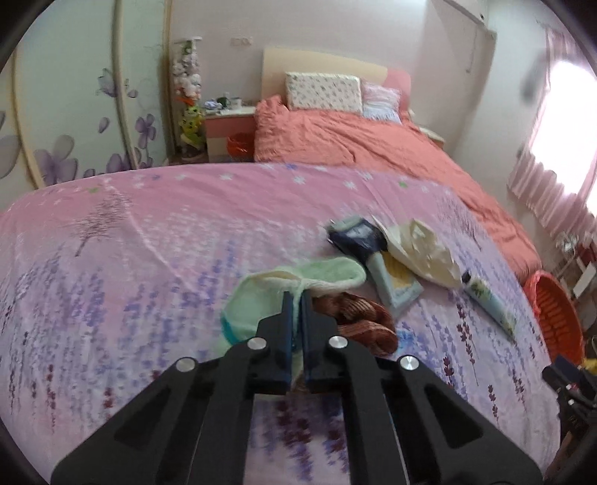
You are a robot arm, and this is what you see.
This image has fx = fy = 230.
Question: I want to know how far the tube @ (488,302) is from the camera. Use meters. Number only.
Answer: 0.187

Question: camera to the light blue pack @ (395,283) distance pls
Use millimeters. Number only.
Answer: 192

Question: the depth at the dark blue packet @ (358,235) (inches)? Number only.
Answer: 8.7

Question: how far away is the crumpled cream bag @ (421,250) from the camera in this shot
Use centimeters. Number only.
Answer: 20.3

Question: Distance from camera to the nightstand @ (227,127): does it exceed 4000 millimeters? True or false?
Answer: false

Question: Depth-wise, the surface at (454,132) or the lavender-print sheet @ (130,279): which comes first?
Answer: lavender-print sheet @ (130,279)

